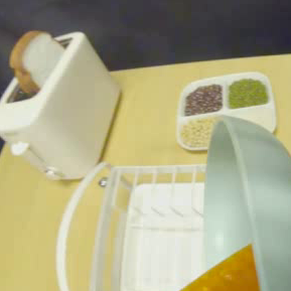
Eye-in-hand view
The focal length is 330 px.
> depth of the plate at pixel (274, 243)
8.8 cm
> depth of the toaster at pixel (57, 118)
47.2 cm
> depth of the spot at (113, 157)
58.8 cm
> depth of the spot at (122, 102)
68.5 cm
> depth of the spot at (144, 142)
57.8 cm
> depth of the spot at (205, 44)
69.0 cm
